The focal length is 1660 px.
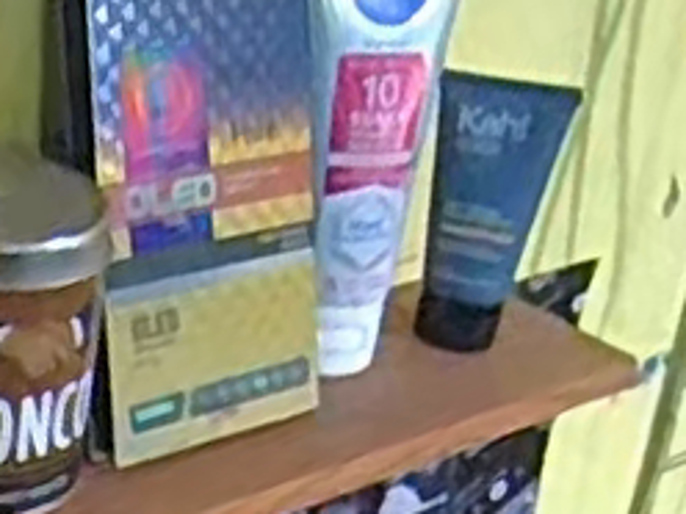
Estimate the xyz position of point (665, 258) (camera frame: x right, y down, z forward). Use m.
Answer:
(0.162, 0.001, 0.877)

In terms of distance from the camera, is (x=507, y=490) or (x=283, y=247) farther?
(x=507, y=490)

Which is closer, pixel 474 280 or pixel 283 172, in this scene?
pixel 283 172

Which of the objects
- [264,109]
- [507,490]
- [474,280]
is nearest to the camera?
[264,109]

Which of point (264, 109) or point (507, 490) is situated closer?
point (264, 109)

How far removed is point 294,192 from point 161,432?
97 millimetres

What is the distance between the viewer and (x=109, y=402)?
0.523 m

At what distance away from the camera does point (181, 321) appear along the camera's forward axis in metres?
0.546

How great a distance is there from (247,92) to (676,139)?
357 millimetres

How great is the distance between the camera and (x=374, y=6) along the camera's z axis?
585 millimetres

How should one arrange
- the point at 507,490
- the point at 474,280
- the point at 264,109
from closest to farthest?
the point at 264,109 → the point at 474,280 → the point at 507,490

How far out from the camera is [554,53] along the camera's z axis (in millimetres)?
746

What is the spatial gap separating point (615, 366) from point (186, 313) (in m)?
0.229

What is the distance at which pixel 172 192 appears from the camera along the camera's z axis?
537 mm

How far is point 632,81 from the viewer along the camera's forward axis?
0.808m

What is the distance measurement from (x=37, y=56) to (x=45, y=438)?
128 millimetres

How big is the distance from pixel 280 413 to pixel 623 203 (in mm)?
318

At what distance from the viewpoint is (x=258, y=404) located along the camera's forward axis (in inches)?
22.47

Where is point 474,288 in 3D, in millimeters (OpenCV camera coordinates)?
(51, 13, 668)

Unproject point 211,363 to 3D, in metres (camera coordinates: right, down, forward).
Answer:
(-0.044, 0.036, 0.554)

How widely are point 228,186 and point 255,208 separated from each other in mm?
15

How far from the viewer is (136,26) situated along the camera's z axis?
1.705ft

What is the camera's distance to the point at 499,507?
0.868 metres
